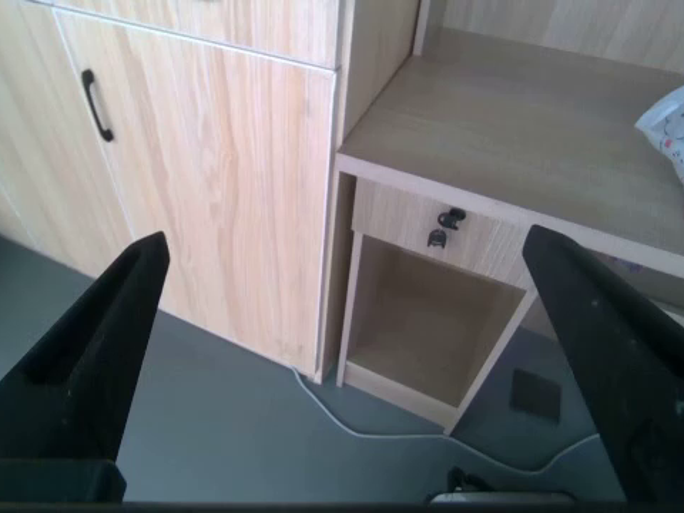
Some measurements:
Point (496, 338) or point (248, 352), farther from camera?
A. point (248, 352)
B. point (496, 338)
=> A
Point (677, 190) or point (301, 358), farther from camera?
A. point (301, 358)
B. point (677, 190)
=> A
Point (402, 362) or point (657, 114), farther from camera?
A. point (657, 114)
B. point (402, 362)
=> B
